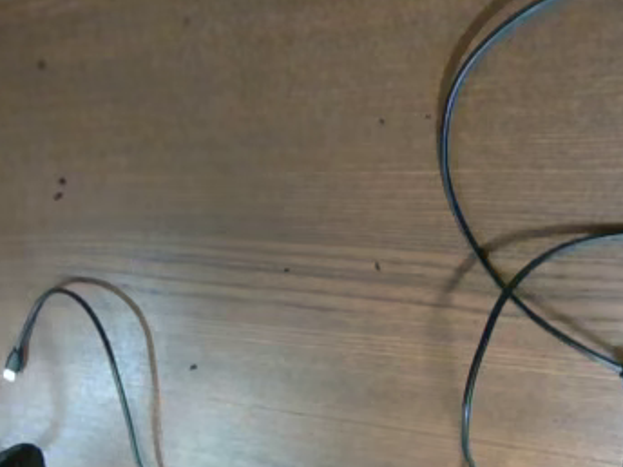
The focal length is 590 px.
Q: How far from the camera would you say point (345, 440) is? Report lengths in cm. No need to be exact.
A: Roughly 33 cm.
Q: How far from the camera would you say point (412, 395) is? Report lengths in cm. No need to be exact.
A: Roughly 30 cm.
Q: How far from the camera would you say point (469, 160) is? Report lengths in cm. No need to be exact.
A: Roughly 26 cm.
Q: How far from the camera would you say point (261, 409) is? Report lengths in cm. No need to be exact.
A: Roughly 35 cm.
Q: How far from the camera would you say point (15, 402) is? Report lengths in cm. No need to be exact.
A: Roughly 45 cm.
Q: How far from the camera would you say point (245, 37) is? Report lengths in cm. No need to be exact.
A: Roughly 29 cm.
